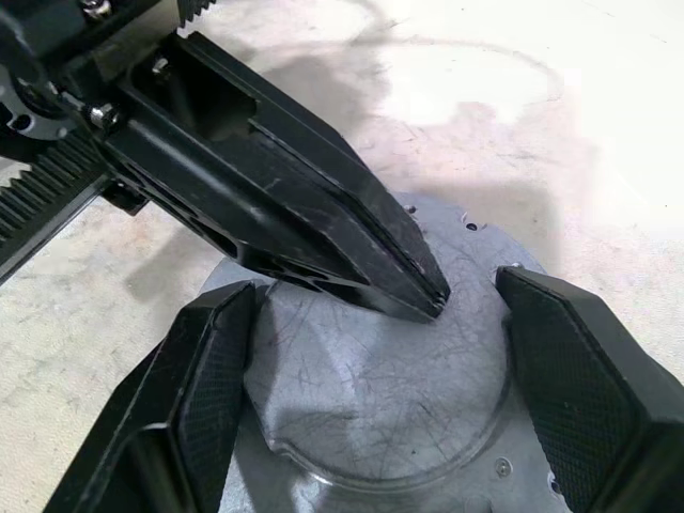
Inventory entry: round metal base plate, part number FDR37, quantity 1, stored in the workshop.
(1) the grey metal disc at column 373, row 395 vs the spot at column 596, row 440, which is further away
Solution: The grey metal disc at column 373, row 395
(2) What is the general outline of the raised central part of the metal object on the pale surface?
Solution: Roughly circular
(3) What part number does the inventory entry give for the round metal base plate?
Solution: FDR37
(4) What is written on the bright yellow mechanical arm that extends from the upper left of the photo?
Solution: The mechanical arm extending from the upper left is black, not yellow, and no writing is visible on it.
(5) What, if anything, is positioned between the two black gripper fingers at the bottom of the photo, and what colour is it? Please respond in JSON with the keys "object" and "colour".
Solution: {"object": "scratched round metal plate", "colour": "grey"}
